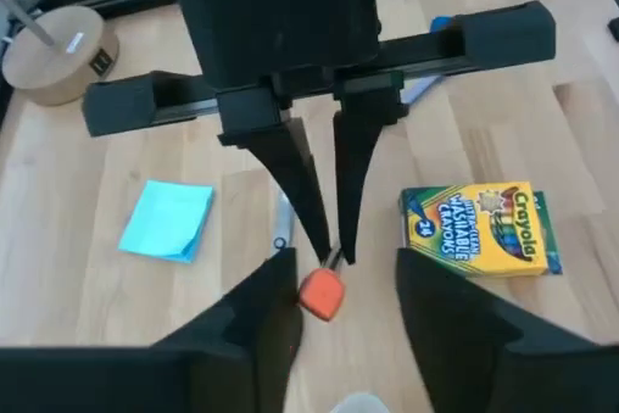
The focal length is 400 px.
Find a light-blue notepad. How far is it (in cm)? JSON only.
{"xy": [161, 235], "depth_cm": 37.5}
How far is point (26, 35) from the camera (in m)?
0.507
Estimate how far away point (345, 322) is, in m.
0.317
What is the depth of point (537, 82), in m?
0.376
